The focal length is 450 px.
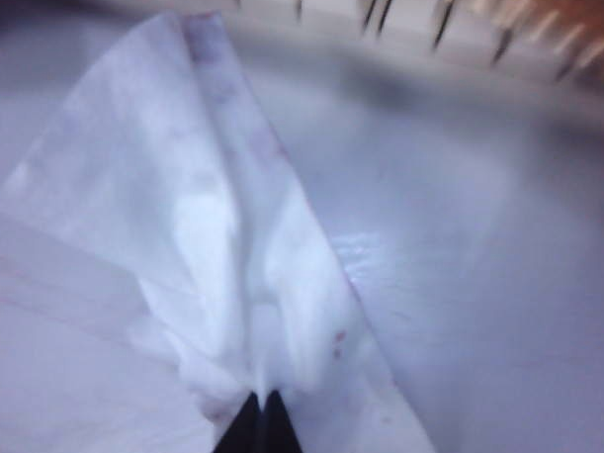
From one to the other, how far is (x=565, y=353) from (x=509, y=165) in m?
0.067

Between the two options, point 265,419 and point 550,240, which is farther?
point 550,240

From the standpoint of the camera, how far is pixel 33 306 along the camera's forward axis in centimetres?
18.6

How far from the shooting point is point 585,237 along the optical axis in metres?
0.154

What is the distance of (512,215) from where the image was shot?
0.525ft

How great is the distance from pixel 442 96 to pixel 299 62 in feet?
0.199

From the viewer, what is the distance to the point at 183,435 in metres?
0.162

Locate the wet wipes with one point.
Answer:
(211, 232)

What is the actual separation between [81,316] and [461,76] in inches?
6.94

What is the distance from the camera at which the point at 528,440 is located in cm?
14.1

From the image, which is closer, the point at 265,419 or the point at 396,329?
the point at 265,419

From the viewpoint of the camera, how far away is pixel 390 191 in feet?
0.559

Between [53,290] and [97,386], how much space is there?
0.043 meters

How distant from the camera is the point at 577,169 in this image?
0.160 meters

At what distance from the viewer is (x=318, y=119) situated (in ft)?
0.599

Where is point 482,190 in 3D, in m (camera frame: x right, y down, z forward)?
(0.066, -0.013, 0.164)

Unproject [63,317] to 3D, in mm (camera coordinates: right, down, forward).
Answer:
(-95, 36, 182)
